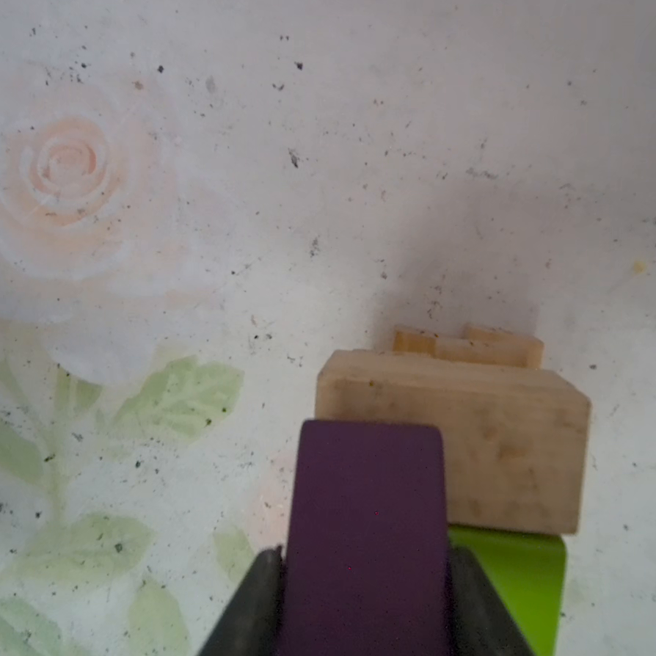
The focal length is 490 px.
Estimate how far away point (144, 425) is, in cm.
19.1
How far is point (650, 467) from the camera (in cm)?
17.7
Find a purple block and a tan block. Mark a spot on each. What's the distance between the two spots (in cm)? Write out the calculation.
Purple block: pixel (369, 515), depth ≈ 9.1 cm
Tan block: pixel (503, 445), depth ≈ 10.7 cm
Difference across the image ≈ 3.0 cm
Depth difference = 10.7 - 9.1 = 1.6 cm
Total distance = sqrt(difference across the image^2 + depth difference^2) = sqrt(3.0^2 + 1.6^2) = 3.4 cm
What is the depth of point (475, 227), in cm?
17.6
